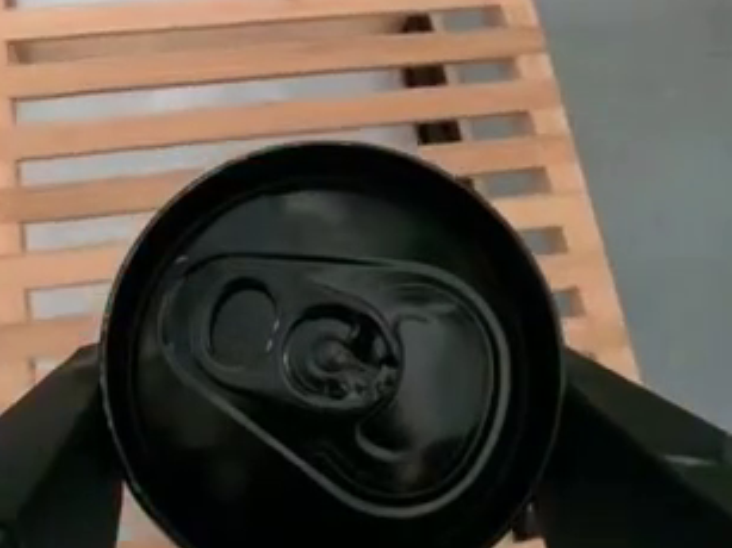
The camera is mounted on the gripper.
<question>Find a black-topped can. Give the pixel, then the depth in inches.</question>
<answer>(318, 358), 3.6 inches</answer>
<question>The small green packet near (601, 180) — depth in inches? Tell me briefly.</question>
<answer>There isn't a small green packet in this view.</answer>
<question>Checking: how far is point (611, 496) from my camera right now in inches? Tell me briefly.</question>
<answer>I'd estimate 3.4 inches.</answer>
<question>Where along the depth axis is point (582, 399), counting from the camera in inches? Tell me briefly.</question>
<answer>Point (582, 399) sits about 3.7 inches away.</answer>
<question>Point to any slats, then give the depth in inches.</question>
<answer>(246, 3), 13.2 inches</answer>
